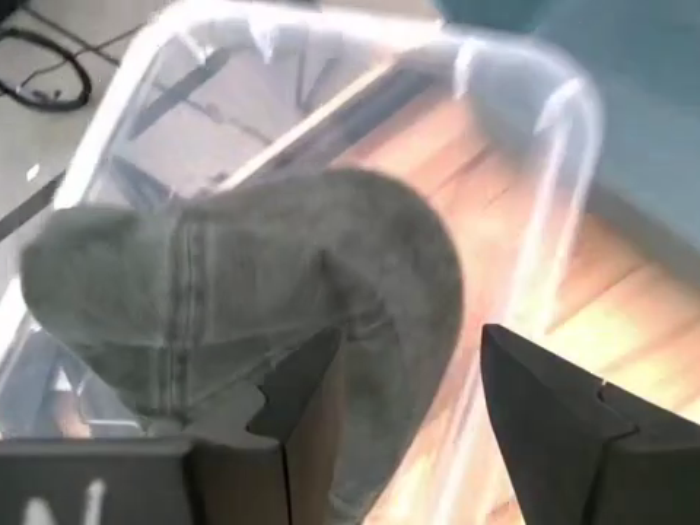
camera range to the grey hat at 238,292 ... 14.3 cm
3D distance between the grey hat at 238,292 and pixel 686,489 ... 12.0 cm
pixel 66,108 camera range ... 163.6 cm
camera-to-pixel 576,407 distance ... 6.5 cm
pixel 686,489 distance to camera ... 4.4 cm
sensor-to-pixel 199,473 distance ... 3.7 cm
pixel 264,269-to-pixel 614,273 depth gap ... 12.9 cm
